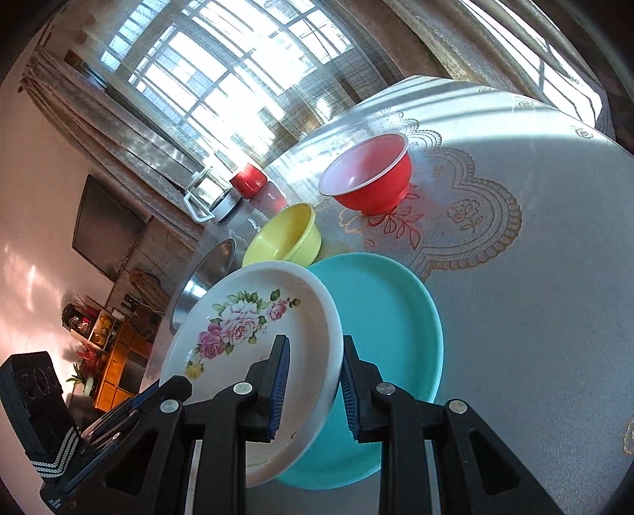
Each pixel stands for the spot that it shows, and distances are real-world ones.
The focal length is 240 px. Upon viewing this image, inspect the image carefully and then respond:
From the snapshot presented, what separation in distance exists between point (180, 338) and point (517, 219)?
29.0cm

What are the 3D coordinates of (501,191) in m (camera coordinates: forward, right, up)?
(0.161, 0.170, 0.077)

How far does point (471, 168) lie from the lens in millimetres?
198

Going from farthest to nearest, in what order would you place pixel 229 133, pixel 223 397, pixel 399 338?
pixel 229 133 > pixel 399 338 > pixel 223 397

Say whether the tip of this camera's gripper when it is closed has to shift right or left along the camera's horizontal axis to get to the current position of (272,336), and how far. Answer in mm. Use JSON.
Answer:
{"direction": "left", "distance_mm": 27}

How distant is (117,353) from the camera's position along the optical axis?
6.480 ft

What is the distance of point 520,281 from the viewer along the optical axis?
118mm

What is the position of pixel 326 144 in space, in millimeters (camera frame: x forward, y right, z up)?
(541, 36, 328)

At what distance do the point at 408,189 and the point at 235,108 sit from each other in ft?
3.574

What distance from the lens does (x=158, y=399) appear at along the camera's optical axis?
12.4 cm

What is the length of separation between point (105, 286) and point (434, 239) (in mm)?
2831

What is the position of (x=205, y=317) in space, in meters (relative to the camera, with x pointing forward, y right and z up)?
(0.185, -0.087, -0.033)

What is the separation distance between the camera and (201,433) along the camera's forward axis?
2.43 inches

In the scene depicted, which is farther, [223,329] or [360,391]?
[223,329]

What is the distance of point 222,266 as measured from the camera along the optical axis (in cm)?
39.0

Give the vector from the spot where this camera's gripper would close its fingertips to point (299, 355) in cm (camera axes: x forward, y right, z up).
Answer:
(0.7, -0.8, -0.9)

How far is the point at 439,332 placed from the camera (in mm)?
130

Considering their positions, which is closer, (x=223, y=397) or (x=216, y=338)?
(x=223, y=397)

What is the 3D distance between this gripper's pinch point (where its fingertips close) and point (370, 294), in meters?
0.079

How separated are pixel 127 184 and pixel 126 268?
98.5 cm

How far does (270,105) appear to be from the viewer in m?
0.881

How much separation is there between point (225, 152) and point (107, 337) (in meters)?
2.766

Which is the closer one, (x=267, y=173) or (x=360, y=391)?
(x=360, y=391)

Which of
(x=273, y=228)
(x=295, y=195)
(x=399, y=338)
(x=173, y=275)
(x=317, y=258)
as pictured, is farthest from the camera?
(x=173, y=275)

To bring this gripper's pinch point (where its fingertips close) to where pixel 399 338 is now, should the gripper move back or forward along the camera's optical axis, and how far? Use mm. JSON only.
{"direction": "forward", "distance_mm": 23}

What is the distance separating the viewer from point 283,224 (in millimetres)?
324

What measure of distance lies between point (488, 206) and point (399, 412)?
7.48 inches
